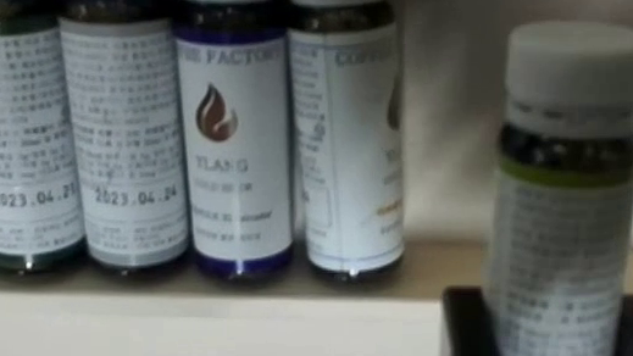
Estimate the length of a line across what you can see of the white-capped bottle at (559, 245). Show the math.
True span ~ 2.4 cm
Edges: (491, 239), (627, 252)
Span in pixels = sqrt((627 - 491)**2 + (252 - 239)**2) = 137 px
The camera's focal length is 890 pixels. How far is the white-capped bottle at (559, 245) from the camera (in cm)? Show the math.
Distance from the camera = focal length * true span / span in pixels = 890 * 2.4 / 137 = 15.6 cm
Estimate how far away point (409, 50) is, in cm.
21.0
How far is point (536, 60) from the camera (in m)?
0.15
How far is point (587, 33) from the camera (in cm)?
15.3
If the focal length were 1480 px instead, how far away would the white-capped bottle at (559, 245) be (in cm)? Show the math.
Distance from the camera = focal length * true span / span in pixels = 1480 * 2.4 / 137 = 25.9 cm
